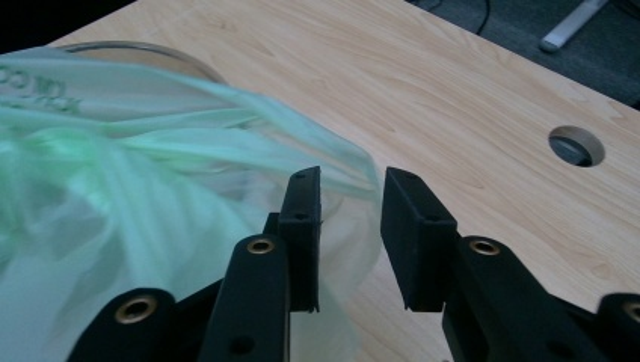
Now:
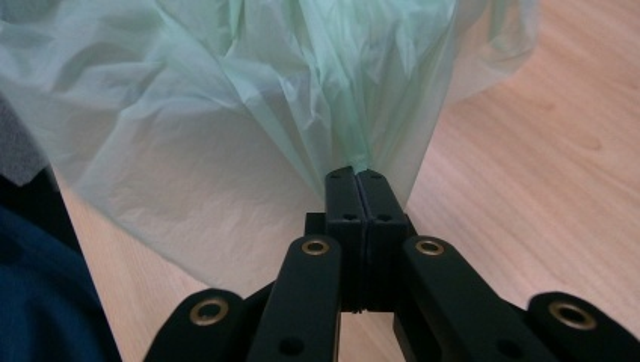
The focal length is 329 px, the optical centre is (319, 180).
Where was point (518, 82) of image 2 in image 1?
hidden
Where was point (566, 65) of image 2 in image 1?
[427, 172]
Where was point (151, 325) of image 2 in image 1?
out of view
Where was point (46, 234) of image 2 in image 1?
out of view
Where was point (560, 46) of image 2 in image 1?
[420, 154]
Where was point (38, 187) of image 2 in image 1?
out of view
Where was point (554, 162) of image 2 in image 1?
hidden
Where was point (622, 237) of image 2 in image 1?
hidden
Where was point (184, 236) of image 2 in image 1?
out of view
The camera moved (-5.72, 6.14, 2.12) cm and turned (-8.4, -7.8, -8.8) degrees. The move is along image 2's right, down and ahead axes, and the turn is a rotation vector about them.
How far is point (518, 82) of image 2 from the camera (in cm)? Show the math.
Match in image 1: hidden, so can't triangulate
Depth by eye ≈ 26.2 cm
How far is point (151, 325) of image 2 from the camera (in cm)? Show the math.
Match in image 1: out of view, so can't triangulate
Depth by eye ≈ 21.4 cm
